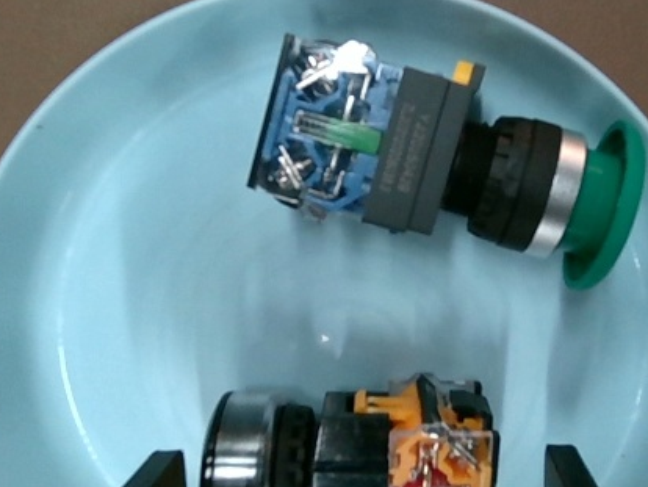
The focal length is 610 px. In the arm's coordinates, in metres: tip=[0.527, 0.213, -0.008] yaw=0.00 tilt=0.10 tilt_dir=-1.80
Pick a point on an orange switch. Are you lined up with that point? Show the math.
Orange switch: at (357, 475)
Where the gripper would land: (369, 460)
Offset right in the picture: about 0.001 m
Offset up in the picture: about 0.013 m (measured parallel to the ground, though from here the point appears below the landing spot)
Picture right, in the arm's axes = (cos(yaw), sin(yaw)) = (cos(0.00), sin(0.00)) = (1.000, 0.000)
Picture up, in the arm's axes = (-sin(yaw), cos(yaw)) = (0.000, 1.000)
Move = offset right * picture right + offset up * picture up = 0.001 * (1.000, 0.000) + 0.013 * (0.000, 1.000) = (0.001, 0.013) m
Target = tip + move = (0.527, 0.213) + (0.001, 0.013) = (0.528, 0.226) m
Distance to move = sqrt(0.001^2 + 0.013^2) = 0.013 m
Lined up (within 0.02 m)? 0.013 < 0.02, so yes
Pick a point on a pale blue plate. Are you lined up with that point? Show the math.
Pale blue plate: at (90, 257)
Where the gripper would land: (369, 460)
Offset right in the picture: about -0.070 m
Offset up in the picture: about 0.057 m
Picture right, in the arm's axes = (cos(yaw), sin(yaw)) = (cos(0.00), sin(0.00)) = (1.000, 0.000)
Picture up, in the arm's axes = (-sin(yaw), cos(yaw)) = (0.000, 1.000)
Move = offset right * picture right + offset up * picture up = -0.070 * (1.000, 0.000) + 0.057 * (0.000, 1.000) = (-0.070, 0.057) m
Target = tip + move = (0.527, 0.213) + (-0.070, 0.057) = (0.457, 0.270) m
Distance to move = sqrt((-0.070)^2 + 0.057^2) = 0.090 m
Lined up (within 0.02 m)? 0.090 >= 0.02, so no
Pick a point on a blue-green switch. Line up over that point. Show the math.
Blue-green switch: at (434, 154)
Where the gripper would land: (369, 460)
Offset right in the picture: about 0.019 m
Offset up in the picture: about 0.084 m
Picture right, in the arm's axes = (cos(yaw), sin(yaw)) = (cos(0.00), sin(0.00)) = (1.000, 0.000)
Picture up, in the arm's axes = (-sin(yaw), cos(yaw)) = (0.000, 1.000)
Move = offset right * picture right + offset up * picture up = 0.019 * (1.000, 0.000) + 0.084 * (0.000, 1.000) = (0.019, 0.084) m
Target = tip + move = (0.527, 0.213) + (0.019, 0.084) = (0.546, 0.297) m
Distance to move = sqrt(0.019^2 + 0.084^2) = 0.086 m
Lined up before moving (within 0.02 m)? 0.086 >= 0.02, so no
